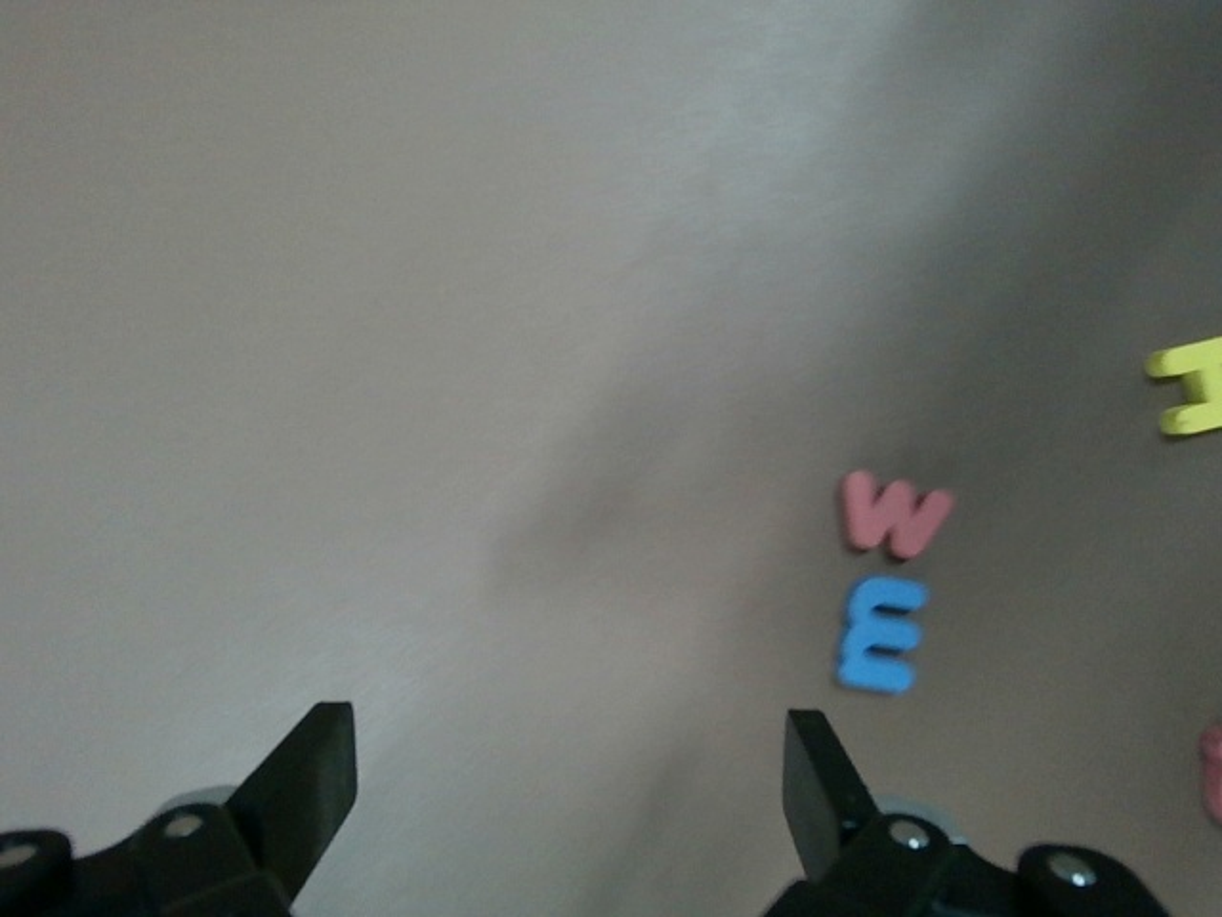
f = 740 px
The span of the blue letter at (883, 639) from edge to edge is 1 inch.
By my estimate, the blue letter at (883, 639) is 10 inches from the camera.
The z-distance from the camera to the red letter at (890, 514) is 10 inches.
